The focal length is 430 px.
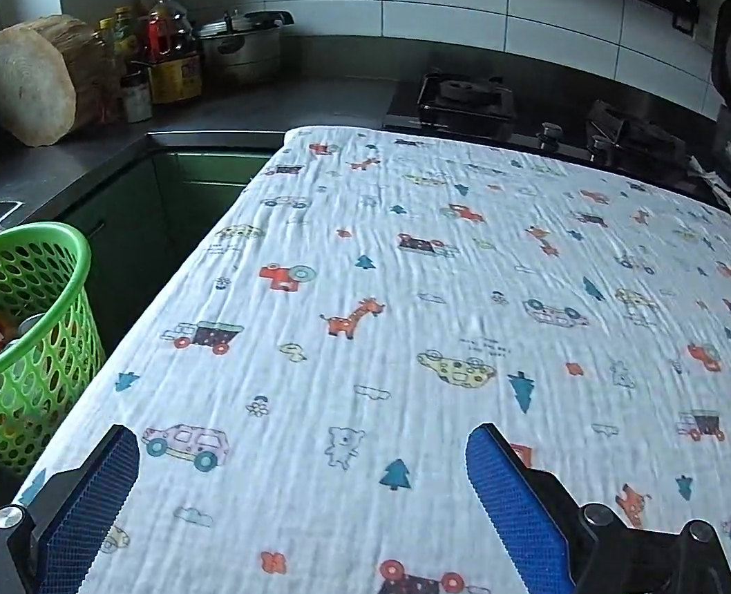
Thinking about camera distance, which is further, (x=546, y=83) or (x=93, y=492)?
(x=546, y=83)

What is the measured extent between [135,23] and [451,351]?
3.450ft

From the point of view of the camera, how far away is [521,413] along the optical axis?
0.817 ft

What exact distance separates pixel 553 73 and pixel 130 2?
1147 millimetres

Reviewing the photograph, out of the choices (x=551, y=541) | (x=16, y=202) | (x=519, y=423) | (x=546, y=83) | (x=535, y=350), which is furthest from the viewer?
(x=546, y=83)

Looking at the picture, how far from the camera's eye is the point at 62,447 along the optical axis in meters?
0.200

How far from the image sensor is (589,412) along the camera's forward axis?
0.249 metres

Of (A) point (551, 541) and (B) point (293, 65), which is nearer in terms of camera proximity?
(A) point (551, 541)

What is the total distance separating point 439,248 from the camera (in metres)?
0.383

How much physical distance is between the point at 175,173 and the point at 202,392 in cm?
65.0

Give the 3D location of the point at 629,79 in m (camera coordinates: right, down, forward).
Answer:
(0.767, -0.601, 0.910)

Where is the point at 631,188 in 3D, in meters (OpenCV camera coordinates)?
(0.424, -0.168, 0.557)

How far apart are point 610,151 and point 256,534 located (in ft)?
2.877

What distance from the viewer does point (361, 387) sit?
10.25 inches

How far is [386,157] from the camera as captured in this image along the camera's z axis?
1.808 feet

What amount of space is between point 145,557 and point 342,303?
22.0cm

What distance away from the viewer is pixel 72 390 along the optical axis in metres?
0.323

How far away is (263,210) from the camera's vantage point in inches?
16.81

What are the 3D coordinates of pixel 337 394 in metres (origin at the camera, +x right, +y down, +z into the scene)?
(-0.016, 0.059, 0.255)

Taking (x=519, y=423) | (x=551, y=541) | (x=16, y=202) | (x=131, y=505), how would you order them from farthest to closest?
1. (x=16, y=202)
2. (x=519, y=423)
3. (x=131, y=505)
4. (x=551, y=541)

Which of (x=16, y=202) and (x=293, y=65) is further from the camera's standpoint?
(x=293, y=65)

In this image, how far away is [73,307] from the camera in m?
0.315

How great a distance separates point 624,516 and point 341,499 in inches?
6.68
